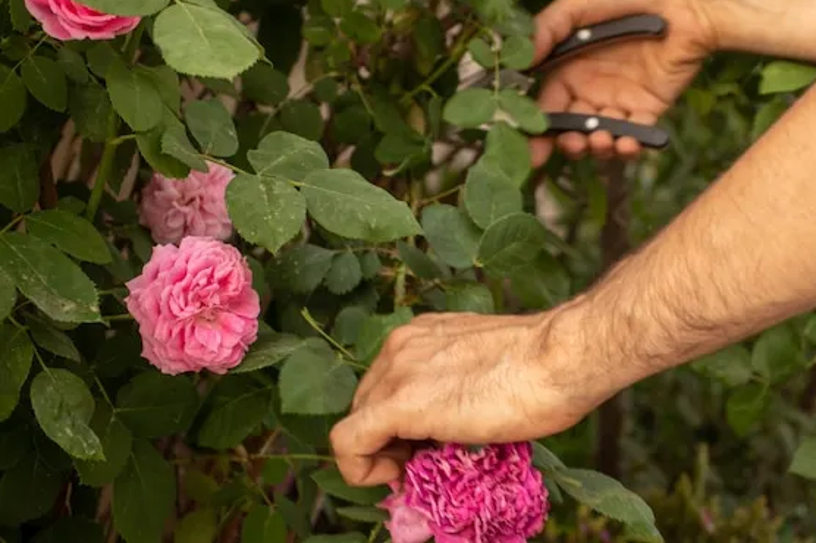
<question>How wide is the pink rose bloom at <194, 307> where the fingers would close on it (cm)? Number only.</question>
<answer>7.4</answer>
